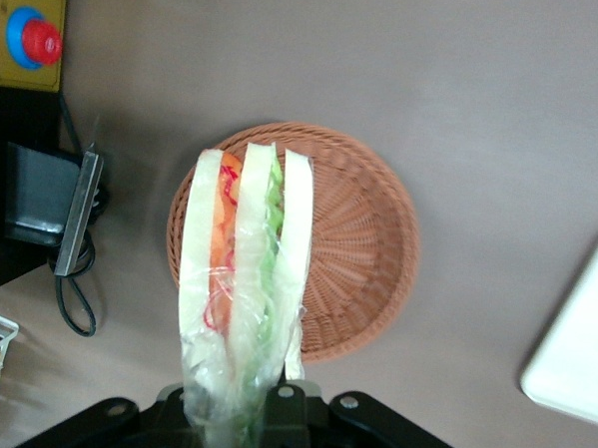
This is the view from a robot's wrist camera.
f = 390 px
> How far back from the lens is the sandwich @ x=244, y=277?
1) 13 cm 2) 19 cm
1) 13 cm
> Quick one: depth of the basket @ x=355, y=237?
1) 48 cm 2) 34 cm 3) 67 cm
1) 48 cm
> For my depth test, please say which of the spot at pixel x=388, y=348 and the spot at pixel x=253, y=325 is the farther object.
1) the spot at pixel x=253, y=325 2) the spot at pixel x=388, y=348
2) the spot at pixel x=388, y=348
